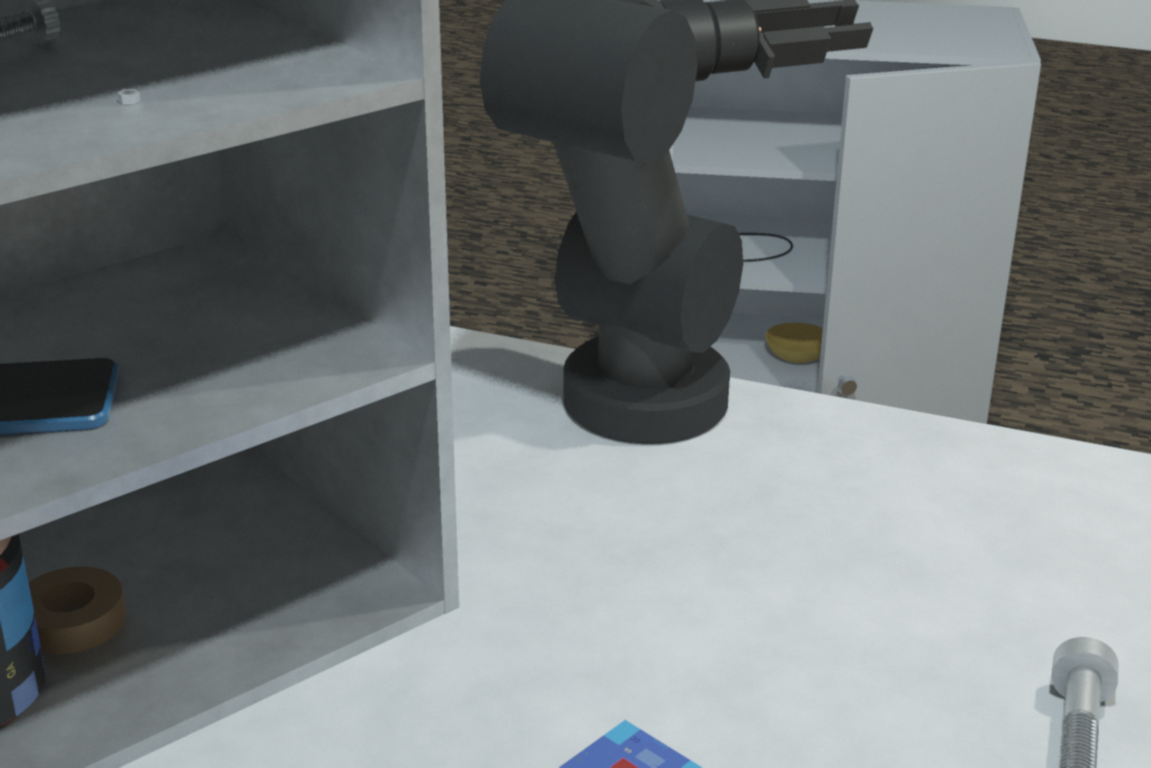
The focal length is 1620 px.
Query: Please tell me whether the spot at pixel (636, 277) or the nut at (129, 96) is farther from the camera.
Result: Probably the spot at pixel (636, 277).
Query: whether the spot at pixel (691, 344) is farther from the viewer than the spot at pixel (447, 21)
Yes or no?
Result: No
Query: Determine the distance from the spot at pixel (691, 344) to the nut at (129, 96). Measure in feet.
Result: Looks like 1.6ft.
